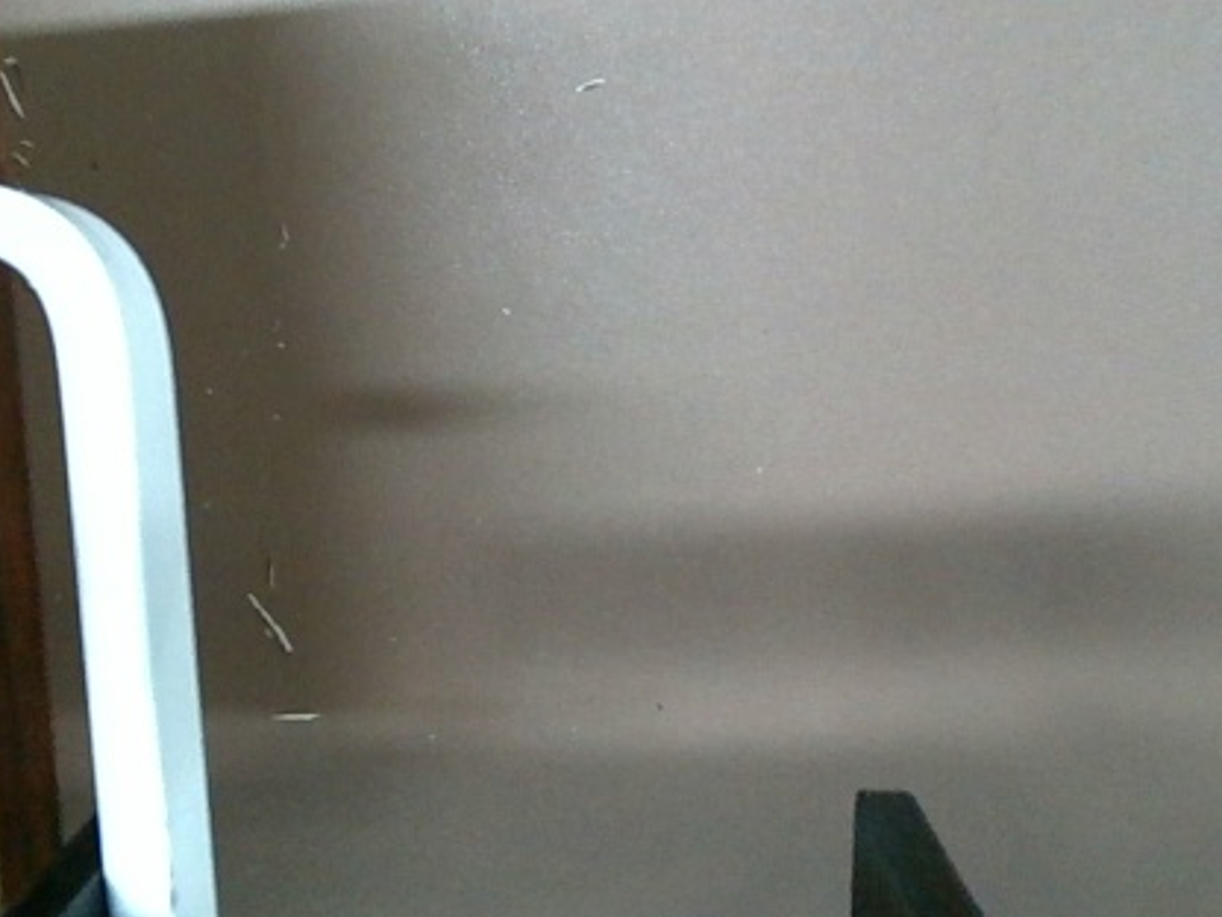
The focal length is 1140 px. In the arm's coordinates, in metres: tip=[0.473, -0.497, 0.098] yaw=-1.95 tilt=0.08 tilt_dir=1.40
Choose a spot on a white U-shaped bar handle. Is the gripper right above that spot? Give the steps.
White U-shaped bar handle: pixel (116, 551)
Going straight down, the gripper lands at: (585, 599)
Offset right in the image ≈ -0.035 m
Offset up in the image ≈ 0.051 m
Image right, in the arm's axes = (cos(yaw), sin(yaw)) = (cos(-1.95), sin(-1.95)) = (-0.370, -0.929)
Image up, in the arm's axes = (-sin(yaw), cos(yaw)) = (0.929, -0.370)
Move = offset right * image right + offset up * image up = -0.035 * (-0.370, -0.929) + 0.051 * (0.929, -0.370) = (0.060, 0.014) m
Goal = tip + move = (0.473, -0.497) + (0.060, 0.014) = (0.533, -0.483) m
Distance to move = sqrt(0.060^2 + 0.014^2) = 0.062 m
Lined up (within 0.02 m)? 0.062 >= 0.02, so no
